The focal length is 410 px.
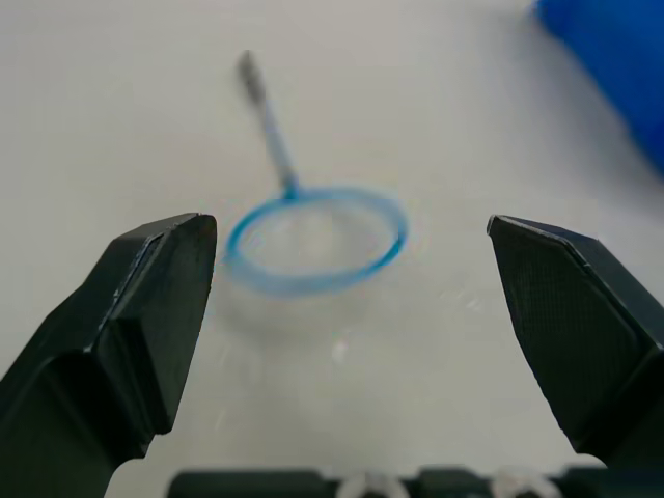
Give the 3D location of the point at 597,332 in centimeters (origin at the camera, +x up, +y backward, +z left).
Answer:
(-1.3, -6.2, -4.1)

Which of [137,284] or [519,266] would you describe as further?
[519,266]

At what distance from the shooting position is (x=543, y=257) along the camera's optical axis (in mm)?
76

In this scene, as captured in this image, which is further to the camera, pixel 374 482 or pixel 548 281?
pixel 548 281

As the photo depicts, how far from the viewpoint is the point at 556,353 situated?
0.236 ft

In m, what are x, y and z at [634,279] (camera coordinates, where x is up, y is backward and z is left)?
(-0.005, -0.064, -0.047)

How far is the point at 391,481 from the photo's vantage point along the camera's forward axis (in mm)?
50

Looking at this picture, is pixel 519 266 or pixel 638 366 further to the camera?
pixel 519 266

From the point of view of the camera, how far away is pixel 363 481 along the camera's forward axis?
1.97 inches

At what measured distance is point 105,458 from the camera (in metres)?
0.062

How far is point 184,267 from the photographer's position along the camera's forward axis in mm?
76

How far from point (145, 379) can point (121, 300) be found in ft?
0.043

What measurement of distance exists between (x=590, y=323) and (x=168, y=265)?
68 mm

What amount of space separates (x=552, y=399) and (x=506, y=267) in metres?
0.029

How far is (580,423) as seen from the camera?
0.219ft

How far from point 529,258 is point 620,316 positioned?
2.4cm

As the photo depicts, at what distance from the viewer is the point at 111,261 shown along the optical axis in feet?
0.214

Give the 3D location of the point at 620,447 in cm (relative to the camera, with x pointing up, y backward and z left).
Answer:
(-3.0, -6.1, -4.3)

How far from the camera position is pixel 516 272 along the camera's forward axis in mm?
87

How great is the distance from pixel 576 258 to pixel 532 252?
0.041ft
